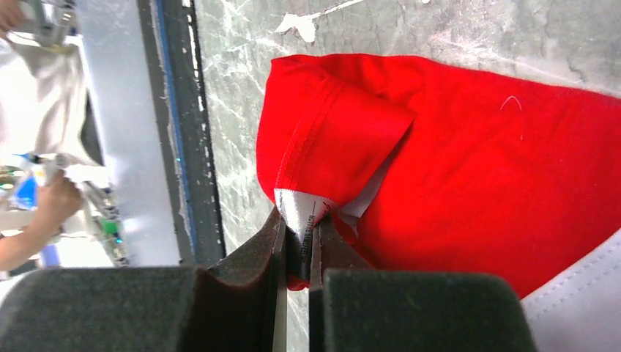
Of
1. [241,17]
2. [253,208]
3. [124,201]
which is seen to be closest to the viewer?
[241,17]

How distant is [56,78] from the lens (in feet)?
2.756

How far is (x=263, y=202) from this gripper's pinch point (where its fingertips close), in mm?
80

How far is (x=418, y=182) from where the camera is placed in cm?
11.2

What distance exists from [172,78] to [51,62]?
0.820 m

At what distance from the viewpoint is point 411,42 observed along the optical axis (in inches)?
4.77

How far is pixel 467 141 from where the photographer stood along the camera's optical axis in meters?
0.100

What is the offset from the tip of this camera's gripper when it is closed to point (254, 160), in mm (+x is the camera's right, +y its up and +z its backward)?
(-38, 28, -74)

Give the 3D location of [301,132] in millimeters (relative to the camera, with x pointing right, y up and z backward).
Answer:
(-5, 15, -112)

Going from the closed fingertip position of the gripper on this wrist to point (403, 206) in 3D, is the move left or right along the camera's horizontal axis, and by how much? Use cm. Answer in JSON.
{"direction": "right", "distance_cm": 3.8}

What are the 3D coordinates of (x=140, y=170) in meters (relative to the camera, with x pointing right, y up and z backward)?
(-0.249, 0.006, -0.450)

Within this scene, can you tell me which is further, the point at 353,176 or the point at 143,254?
the point at 143,254

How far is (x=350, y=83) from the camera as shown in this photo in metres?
0.115

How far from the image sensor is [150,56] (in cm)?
32.6

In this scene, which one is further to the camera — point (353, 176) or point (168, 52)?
point (168, 52)

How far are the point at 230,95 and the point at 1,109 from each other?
0.948 meters

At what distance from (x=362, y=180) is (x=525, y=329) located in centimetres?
8.9

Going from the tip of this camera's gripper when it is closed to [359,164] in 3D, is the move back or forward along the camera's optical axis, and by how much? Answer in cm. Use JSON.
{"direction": "back", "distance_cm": 3.3}

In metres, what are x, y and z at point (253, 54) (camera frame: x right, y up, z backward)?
(-0.040, 0.075, -0.200)

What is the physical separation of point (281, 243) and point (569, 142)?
0.084 m

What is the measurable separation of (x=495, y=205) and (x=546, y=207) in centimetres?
1.3

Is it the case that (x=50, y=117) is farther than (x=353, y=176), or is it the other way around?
(x=50, y=117)

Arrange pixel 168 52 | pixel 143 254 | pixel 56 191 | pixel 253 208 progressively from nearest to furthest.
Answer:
pixel 253 208, pixel 168 52, pixel 143 254, pixel 56 191

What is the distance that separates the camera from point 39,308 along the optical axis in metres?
0.031

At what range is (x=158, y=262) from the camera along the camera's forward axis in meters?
0.482

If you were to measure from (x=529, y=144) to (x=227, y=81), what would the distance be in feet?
0.648

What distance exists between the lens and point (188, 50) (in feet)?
0.872
